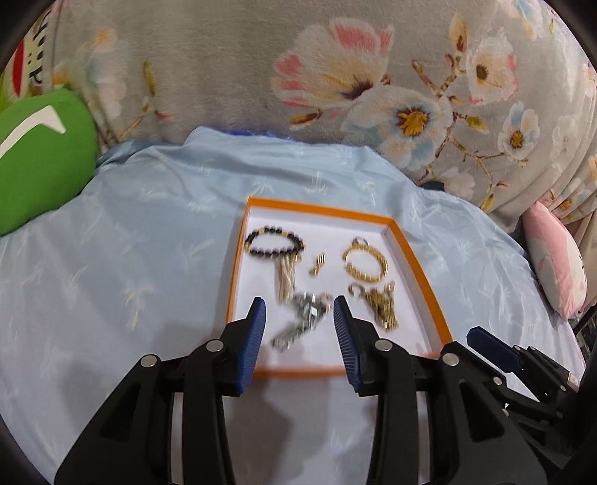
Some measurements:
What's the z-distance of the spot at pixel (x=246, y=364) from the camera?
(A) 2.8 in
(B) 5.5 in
A
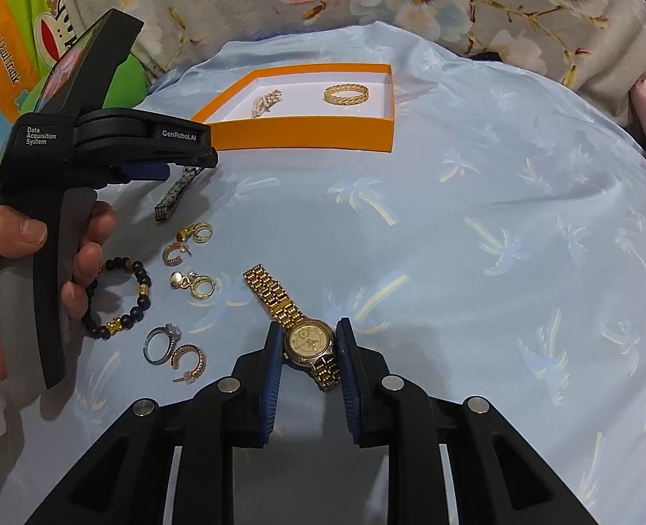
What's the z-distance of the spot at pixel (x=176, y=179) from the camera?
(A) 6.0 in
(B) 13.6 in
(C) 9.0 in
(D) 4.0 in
C
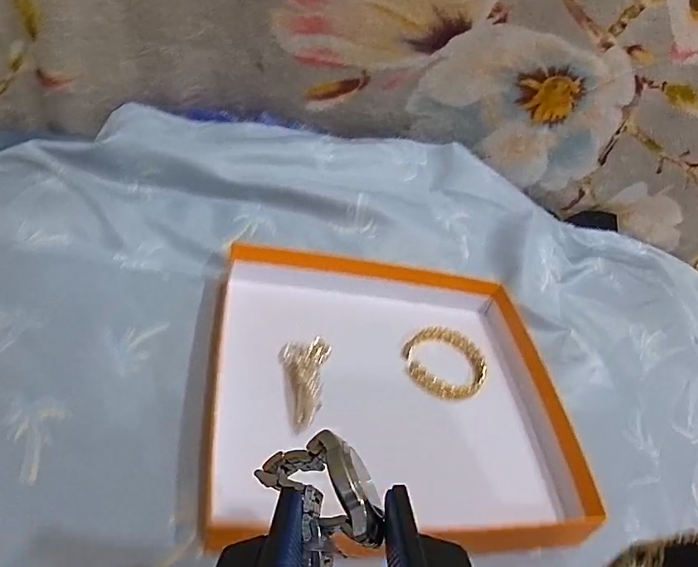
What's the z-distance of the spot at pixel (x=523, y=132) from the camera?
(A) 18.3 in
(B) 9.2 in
A
